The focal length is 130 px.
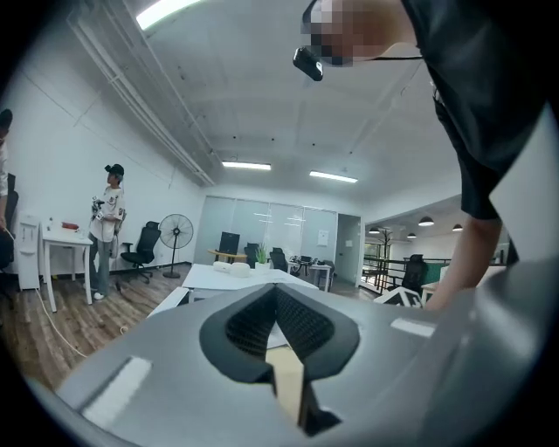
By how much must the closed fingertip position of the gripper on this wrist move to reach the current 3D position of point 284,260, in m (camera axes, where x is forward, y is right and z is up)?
(3.386, 0.181, -0.993)

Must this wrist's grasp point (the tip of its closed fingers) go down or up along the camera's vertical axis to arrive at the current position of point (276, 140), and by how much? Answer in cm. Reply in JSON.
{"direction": "up", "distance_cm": 232.9}

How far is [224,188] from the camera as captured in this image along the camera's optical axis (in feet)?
14.25

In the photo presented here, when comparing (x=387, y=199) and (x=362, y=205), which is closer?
(x=387, y=199)

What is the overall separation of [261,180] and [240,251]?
8.234ft

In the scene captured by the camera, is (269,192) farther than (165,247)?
Yes

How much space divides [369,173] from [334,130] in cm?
223.8

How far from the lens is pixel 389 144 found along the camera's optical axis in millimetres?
2477

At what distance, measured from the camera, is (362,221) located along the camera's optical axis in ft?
13.85

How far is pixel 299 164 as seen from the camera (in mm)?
4159

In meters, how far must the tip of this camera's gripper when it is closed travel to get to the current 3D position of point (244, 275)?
0.42

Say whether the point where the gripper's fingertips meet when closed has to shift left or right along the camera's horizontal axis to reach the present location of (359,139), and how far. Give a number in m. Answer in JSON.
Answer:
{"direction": "right", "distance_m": 2.075}

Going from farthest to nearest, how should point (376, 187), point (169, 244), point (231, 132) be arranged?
point (376, 187) > point (231, 132) > point (169, 244)

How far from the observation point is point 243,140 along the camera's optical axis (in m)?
3.35

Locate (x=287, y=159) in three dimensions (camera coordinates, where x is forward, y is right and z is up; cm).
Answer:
(396.3, 33.5, 204.2)

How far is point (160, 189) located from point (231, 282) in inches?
139.73

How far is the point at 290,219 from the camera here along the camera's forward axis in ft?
13.70

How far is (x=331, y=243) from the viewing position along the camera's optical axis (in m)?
4.05

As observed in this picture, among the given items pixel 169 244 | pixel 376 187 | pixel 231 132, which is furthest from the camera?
pixel 376 187

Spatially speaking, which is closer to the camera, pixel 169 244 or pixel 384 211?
pixel 169 244

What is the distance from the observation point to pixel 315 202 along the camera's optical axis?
4301 millimetres

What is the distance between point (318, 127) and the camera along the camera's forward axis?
8.642 ft

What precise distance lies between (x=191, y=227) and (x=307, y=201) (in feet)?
11.62

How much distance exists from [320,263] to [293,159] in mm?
3222

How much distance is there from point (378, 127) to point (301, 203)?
9.970ft

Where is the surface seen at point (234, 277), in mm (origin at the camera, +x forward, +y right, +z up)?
(459, -161, -207)

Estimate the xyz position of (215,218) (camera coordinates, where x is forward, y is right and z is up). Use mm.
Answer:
(4131, -2074, 128)
